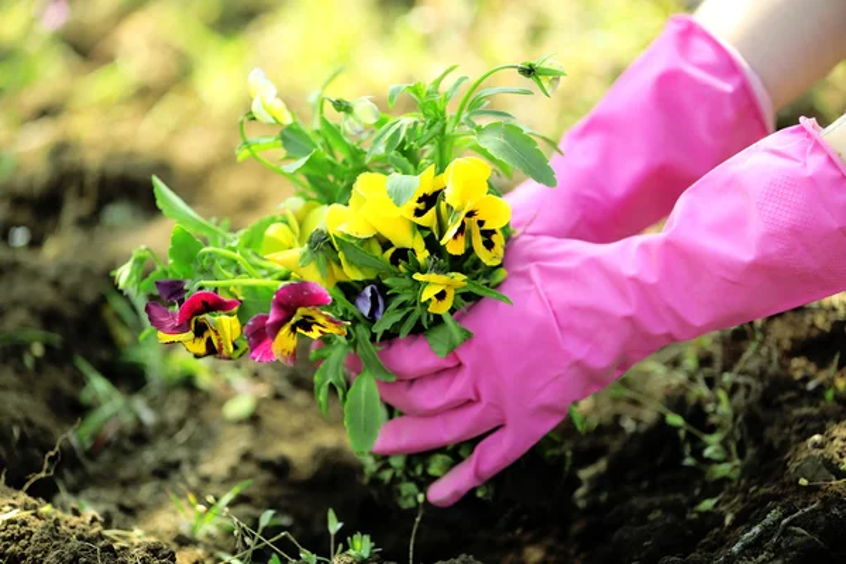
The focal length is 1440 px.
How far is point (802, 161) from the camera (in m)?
0.79
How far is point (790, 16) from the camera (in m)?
0.92
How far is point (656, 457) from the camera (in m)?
0.97
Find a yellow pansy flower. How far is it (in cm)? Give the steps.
Location: (474, 212)
Edge pixels: (463, 158), (487, 264)
Apparent size = √((487 - 463)² + (264 - 158)²) = 109 px
Physical size ≈ 5.9 cm
Distance from the camera = focal length × physical size / apparent size = 1440 × 5.9 / 109 = 77.9 cm
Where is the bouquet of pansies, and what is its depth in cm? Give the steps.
Location: (353, 236)
Edge pixels: (188, 350), (560, 75)
Apparent size = √((560 - 188)² + (350 - 75)²) = 463 px
Physical size ≈ 26.2 cm
Distance from the camera = focal length × physical size / apparent size = 1440 × 26.2 / 463 = 81.5 cm
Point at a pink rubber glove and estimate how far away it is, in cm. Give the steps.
Location: (647, 140)
Edge pixels: (529, 233), (740, 61)
Apparent size = √((740 - 529)² + (233 - 61)²) = 272 px
Physical size ≈ 17.7 cm
Distance from the camera = focal length × physical size / apparent size = 1440 × 17.7 / 272 = 93.7 cm
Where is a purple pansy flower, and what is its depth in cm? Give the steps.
Location: (291, 322)
Edge pixels: (250, 350), (330, 296)
Apparent size = √((330 - 250)² + (350 - 296)²) = 97 px
Physical size ≈ 5.2 cm
Distance from the camera = focal length × physical size / apparent size = 1440 × 5.2 / 97 = 77.2 cm
